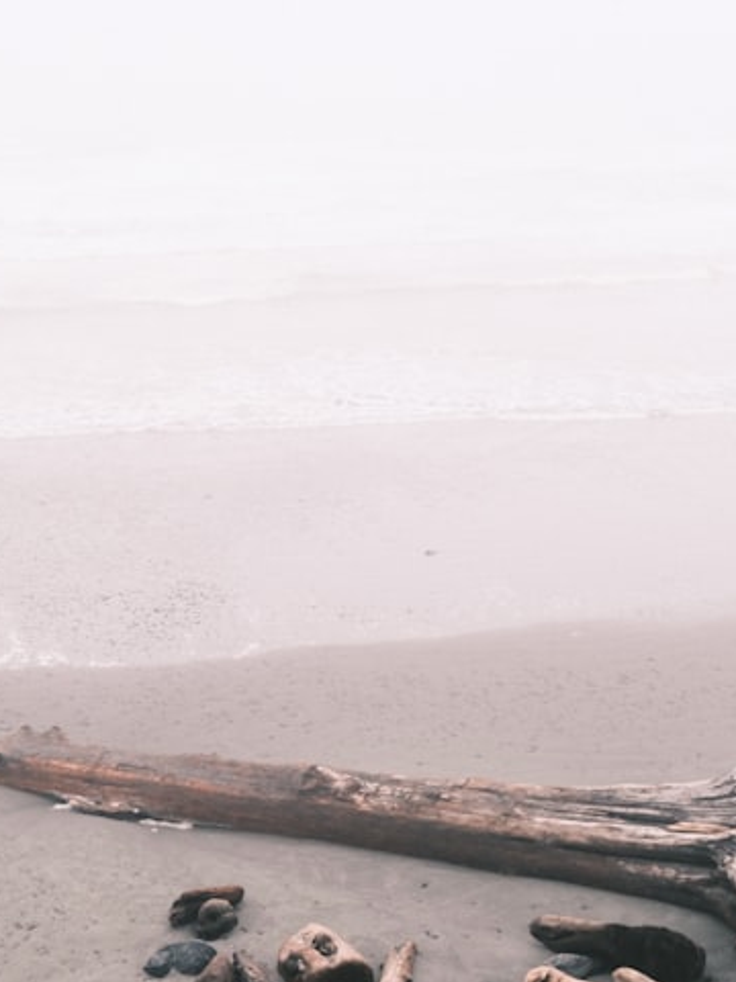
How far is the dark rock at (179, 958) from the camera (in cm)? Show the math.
Edge pixels: (146, 961), (215, 956)
Real size ≈ 30.5 cm
Apparent size = √((215 − 146)² + (961 − 956)²) = 69 px
Focal length ≈ 1550 px
Distance = focal length × real size / apparent size = 1550 × 30.5 / 69 = 685.1 cm
